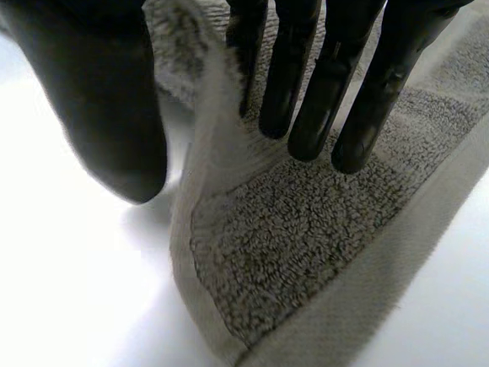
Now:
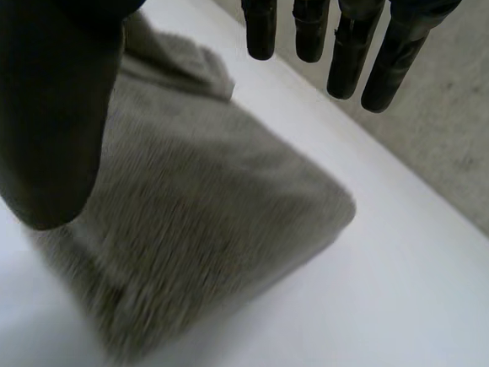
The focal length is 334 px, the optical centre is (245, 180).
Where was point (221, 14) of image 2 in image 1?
out of view
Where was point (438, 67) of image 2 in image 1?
out of view
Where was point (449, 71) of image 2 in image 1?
out of view
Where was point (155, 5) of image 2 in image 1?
out of view
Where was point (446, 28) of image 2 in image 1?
out of view
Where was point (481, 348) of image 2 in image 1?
out of view
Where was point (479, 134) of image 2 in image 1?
out of view
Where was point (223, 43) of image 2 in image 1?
out of view
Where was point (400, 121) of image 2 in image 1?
out of view
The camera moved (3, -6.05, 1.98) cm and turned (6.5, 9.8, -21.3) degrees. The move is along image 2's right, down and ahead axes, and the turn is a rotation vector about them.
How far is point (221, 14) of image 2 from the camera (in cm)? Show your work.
In image 1: out of view, so can't triangulate
Depth by eye ≈ 78.3 cm
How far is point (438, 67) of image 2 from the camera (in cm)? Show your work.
In image 1: out of view, so can't triangulate
Depth by eye ≈ 57.6 cm
